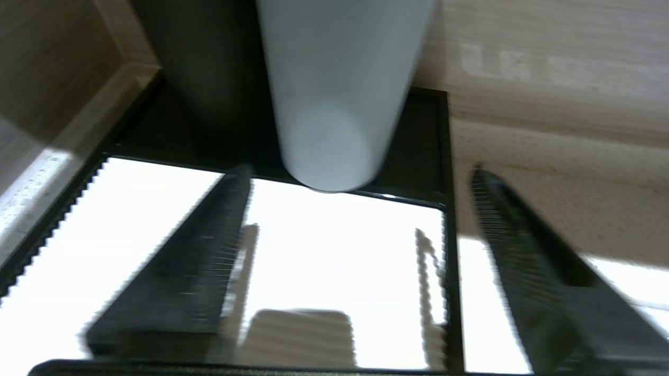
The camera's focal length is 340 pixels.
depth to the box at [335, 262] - 0.166 meters
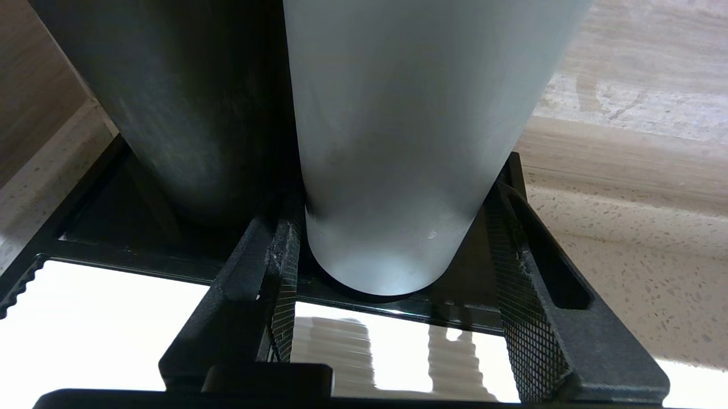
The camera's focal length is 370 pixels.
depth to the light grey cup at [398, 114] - 0.078 meters
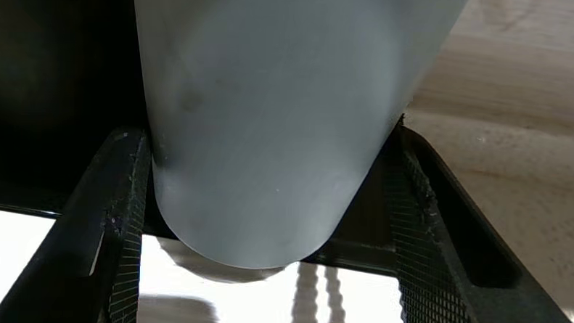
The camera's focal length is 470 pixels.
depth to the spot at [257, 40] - 0.079 meters
